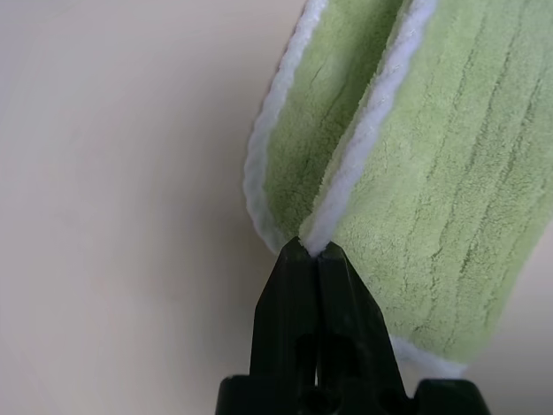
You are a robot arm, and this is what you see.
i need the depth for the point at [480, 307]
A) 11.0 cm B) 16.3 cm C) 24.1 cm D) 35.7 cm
B

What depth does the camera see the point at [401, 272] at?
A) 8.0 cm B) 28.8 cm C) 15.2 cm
C

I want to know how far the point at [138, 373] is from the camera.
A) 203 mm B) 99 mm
A

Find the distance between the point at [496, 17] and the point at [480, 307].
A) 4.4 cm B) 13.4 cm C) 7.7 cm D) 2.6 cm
B

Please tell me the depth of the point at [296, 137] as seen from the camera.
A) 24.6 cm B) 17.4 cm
B

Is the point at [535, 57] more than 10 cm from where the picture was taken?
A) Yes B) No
A

